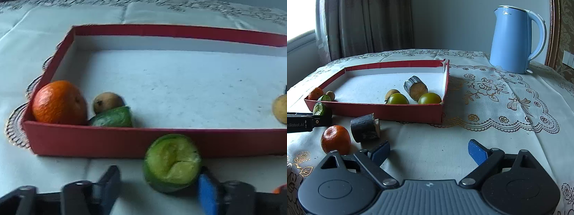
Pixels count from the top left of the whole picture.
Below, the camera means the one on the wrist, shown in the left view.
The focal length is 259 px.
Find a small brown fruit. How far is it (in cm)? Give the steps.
Position in the image: (107, 103)
Endpoints: (92, 106), (121, 96)
Span in the image = sqrt((121 - 92)^2 + (106 - 96)^2) = 31 px
Actual span ≈ 2.4 cm
Depth = focal length * actual span / span in the image = 259 * 2.4 / 31 = 20.1 cm
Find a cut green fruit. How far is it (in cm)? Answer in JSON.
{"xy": [171, 162], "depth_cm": 14.5}
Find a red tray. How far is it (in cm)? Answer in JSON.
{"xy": [111, 143], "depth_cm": 17.0}
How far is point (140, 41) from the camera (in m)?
0.318
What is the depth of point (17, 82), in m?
0.255
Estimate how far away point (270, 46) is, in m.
0.336
